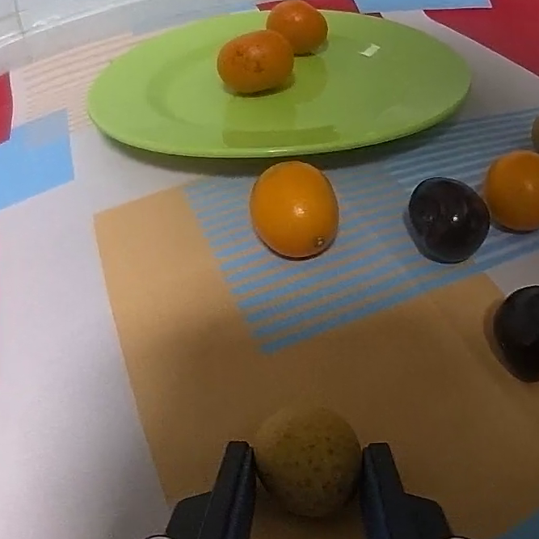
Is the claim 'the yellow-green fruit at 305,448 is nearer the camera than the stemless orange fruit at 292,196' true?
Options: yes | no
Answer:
yes
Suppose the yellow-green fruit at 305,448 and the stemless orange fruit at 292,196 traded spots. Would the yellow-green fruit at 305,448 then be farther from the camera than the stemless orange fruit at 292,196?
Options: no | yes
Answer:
yes
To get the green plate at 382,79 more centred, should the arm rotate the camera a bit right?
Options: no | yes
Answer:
yes
